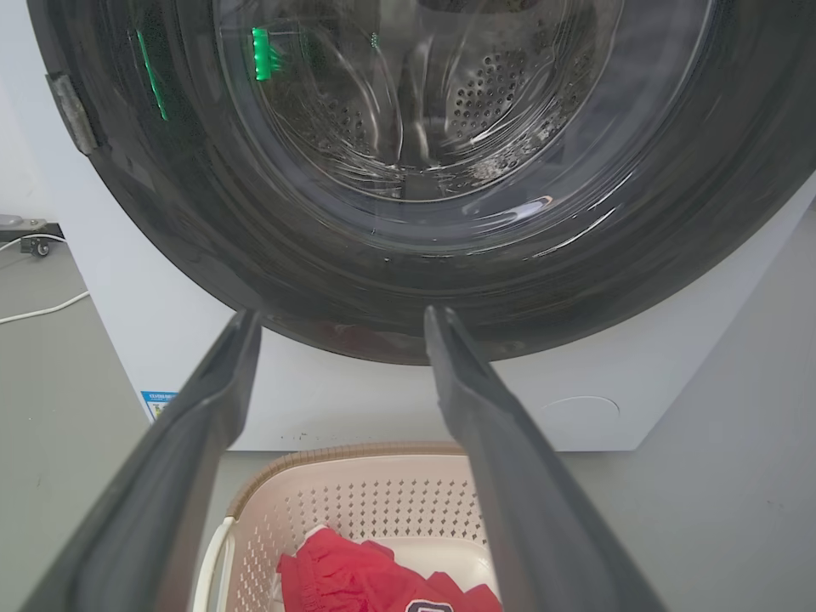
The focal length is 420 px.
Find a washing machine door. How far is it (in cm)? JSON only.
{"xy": [287, 254], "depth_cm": 31.6}
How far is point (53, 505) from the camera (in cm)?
50.3
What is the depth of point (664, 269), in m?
0.306
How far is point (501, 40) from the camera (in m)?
0.289
